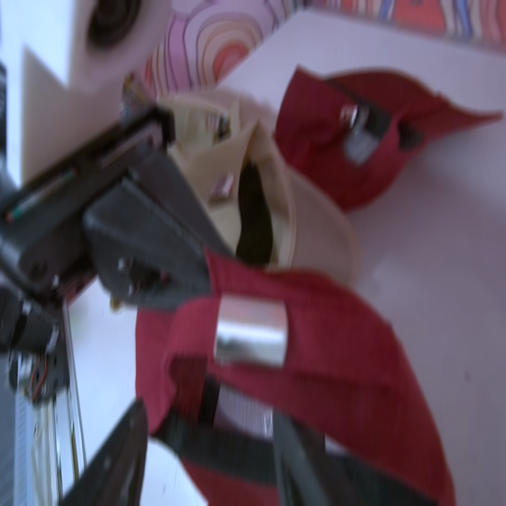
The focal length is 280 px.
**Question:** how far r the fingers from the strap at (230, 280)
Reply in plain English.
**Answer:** Estimated at 42 mm.

